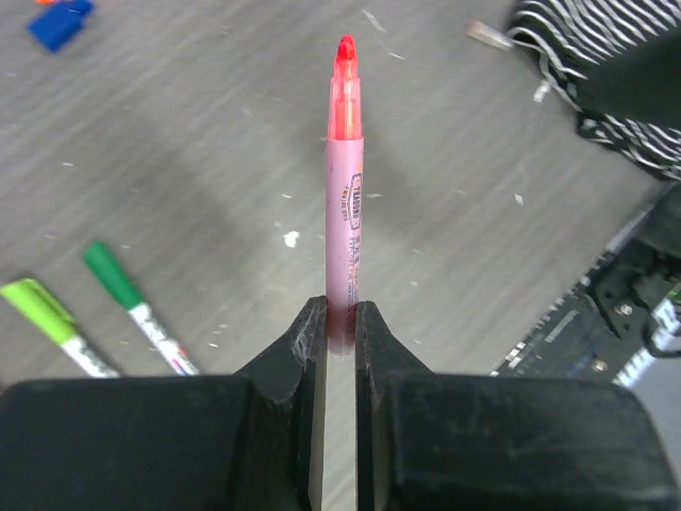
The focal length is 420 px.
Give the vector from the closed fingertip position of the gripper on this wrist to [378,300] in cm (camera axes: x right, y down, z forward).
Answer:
(2.9, 1.4, 14.7)

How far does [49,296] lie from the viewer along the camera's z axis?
0.736 ft

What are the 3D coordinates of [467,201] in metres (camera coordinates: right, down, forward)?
(0.095, -0.042, 0.312)

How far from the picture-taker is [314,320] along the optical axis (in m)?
0.119

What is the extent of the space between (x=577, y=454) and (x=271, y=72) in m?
0.264

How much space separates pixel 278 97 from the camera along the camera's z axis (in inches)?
10.13

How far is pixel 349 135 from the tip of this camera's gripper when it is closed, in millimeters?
61

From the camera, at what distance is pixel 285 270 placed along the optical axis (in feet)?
0.889

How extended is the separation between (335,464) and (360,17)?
0.307 m

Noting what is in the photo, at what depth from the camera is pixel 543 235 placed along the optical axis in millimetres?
341

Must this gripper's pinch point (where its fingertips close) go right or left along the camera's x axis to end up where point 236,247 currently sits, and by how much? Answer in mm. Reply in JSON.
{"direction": "left", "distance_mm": 62}

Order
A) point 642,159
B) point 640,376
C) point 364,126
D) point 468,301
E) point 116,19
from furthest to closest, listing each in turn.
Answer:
point 640,376 → point 642,159 → point 468,301 → point 364,126 → point 116,19

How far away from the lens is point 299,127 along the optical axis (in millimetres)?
264

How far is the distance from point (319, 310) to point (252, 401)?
3.46 inches

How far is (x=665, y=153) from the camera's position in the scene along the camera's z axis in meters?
0.364

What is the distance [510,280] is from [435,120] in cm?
14.0

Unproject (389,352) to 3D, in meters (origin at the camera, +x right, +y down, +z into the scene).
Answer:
(0.011, 0.022, 0.094)

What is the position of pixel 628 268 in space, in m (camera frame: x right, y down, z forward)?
(0.255, 0.010, 0.366)

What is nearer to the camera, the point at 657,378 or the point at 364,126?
the point at 364,126

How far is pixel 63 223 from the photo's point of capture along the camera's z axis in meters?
0.226

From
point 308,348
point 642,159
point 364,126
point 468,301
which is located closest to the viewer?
point 308,348

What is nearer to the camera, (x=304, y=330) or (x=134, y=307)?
(x=304, y=330)

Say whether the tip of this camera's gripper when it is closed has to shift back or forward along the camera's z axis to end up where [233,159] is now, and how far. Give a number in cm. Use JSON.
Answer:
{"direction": "forward", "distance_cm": 10.3}

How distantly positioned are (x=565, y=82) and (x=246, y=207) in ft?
0.873

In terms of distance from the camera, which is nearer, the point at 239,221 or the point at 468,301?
the point at 239,221

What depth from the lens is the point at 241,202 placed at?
0.257 m

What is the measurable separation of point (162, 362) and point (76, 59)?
175mm
